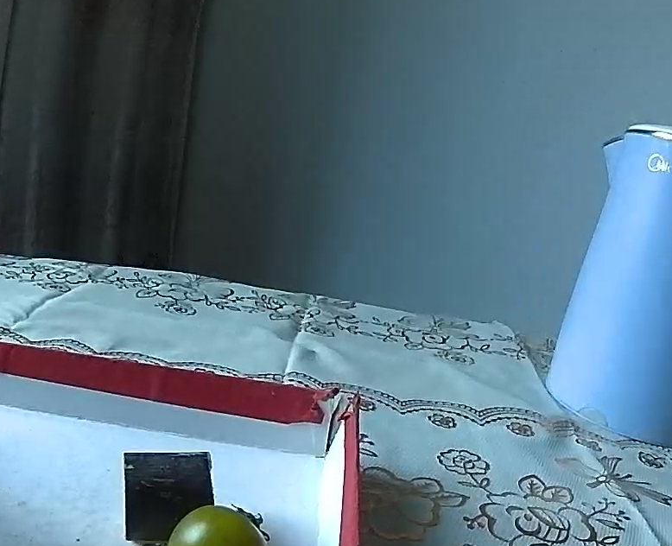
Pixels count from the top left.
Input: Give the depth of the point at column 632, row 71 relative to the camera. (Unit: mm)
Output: 983 millimetres
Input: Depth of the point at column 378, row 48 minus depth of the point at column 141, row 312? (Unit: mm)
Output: 676 millimetres
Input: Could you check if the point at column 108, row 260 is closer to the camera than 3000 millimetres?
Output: yes
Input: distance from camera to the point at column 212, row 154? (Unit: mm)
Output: 1339 millimetres
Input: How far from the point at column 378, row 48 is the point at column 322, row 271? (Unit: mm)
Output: 449 millimetres
